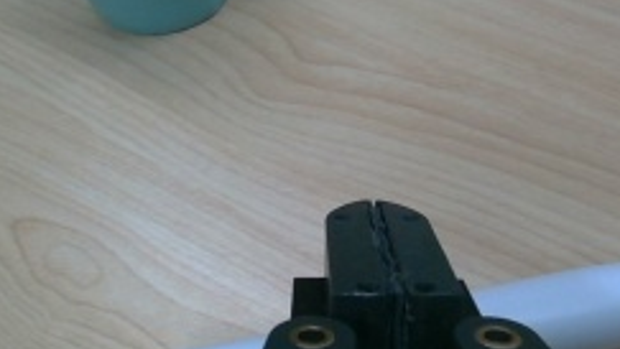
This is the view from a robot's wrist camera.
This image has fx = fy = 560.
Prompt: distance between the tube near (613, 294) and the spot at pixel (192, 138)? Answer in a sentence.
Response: That's roughly 0.154 metres.

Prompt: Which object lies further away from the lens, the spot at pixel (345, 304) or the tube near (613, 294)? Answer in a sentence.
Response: The tube near (613, 294) is deeper.

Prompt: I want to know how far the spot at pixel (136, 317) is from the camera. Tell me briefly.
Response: Roughly 0.176 metres.

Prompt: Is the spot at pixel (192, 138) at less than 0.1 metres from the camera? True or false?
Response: False.

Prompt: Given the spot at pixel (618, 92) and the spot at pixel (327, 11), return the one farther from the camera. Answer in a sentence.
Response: The spot at pixel (327, 11) is farther.

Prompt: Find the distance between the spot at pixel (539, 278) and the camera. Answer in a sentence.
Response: I'd say 0.153 metres.

